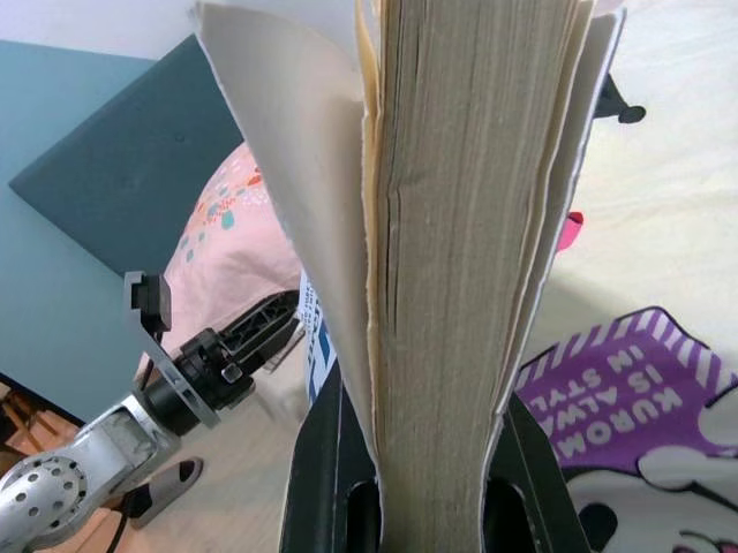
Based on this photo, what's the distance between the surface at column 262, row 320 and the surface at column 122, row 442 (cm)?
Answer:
About 12.6 cm
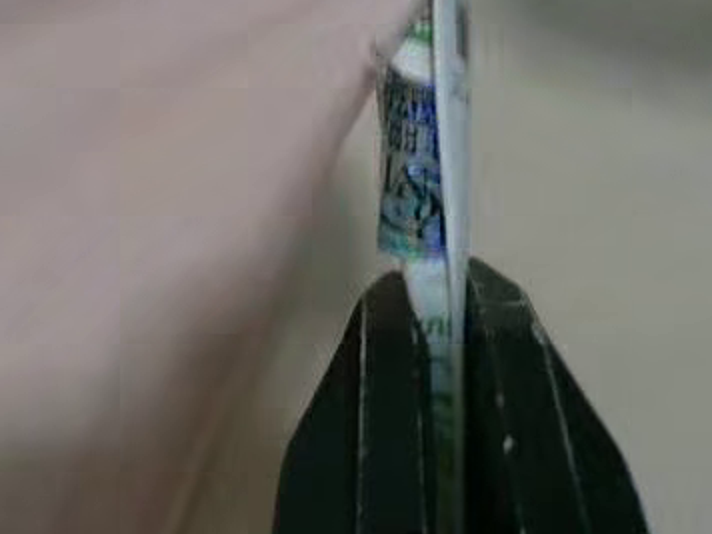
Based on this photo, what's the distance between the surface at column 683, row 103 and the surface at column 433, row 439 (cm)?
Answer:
About 20.8 cm
